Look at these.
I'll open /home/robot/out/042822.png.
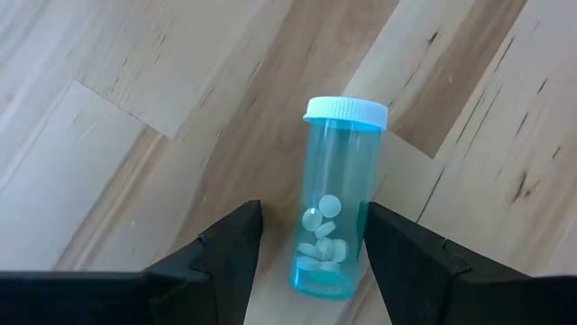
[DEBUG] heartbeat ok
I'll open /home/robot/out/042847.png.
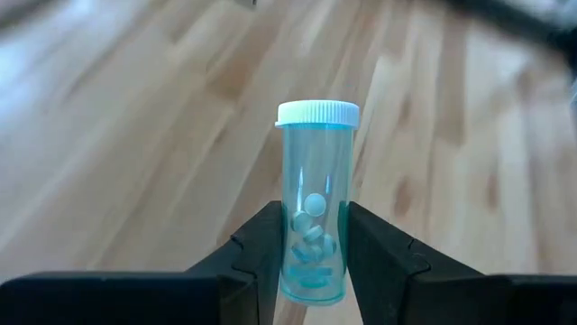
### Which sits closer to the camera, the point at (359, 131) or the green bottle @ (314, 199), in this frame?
The green bottle @ (314, 199)

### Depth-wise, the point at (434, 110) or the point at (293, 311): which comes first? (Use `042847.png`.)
The point at (293, 311)

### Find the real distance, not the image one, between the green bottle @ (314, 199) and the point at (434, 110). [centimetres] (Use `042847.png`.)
Approximately 33.8 centimetres

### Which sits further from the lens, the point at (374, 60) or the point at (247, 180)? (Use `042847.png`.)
The point at (374, 60)

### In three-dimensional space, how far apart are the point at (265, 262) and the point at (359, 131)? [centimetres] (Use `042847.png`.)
Approximately 28.2 centimetres

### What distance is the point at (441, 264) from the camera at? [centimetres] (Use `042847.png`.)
Approximately 6.2 centimetres

